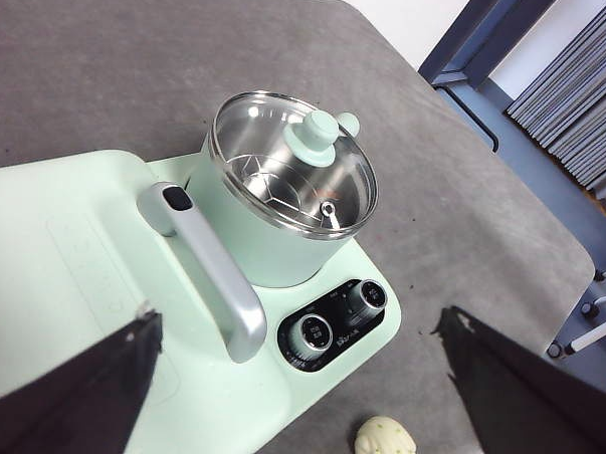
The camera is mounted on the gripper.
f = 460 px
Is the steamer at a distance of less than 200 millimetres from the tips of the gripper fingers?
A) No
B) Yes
A
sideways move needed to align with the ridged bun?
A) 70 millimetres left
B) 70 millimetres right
B
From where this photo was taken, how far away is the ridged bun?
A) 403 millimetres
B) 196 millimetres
A
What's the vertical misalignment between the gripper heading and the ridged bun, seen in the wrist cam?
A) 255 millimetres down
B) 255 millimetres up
A
